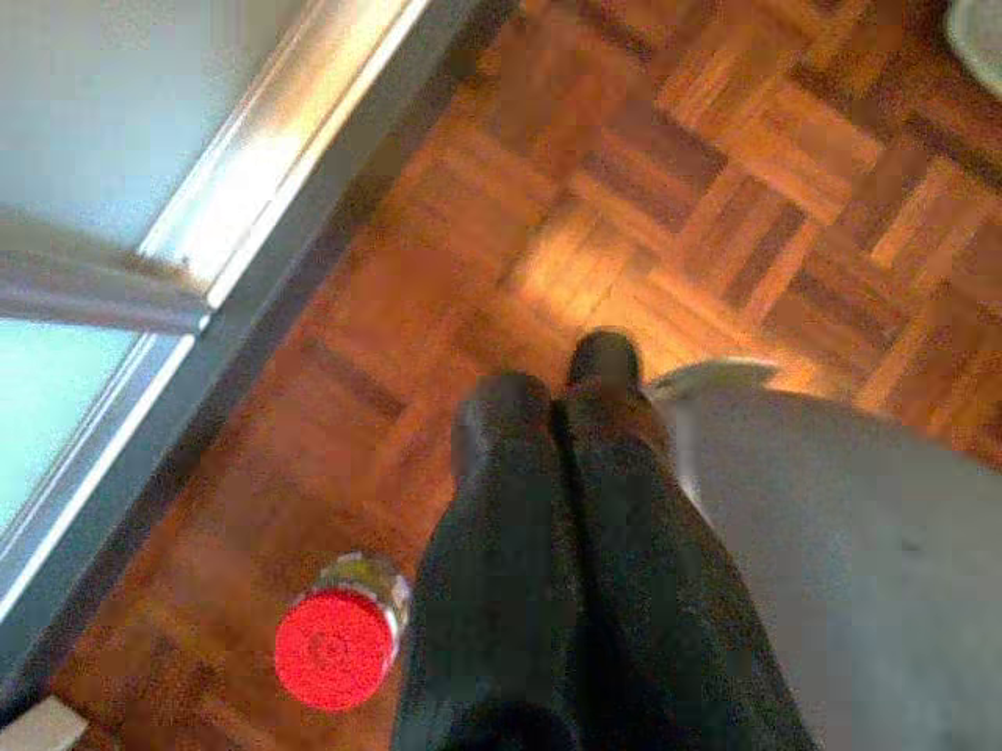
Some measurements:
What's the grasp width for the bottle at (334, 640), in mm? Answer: 90 millimeters.
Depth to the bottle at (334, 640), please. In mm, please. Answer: 488 millimeters.
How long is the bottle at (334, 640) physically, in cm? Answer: 14.5 centimeters.
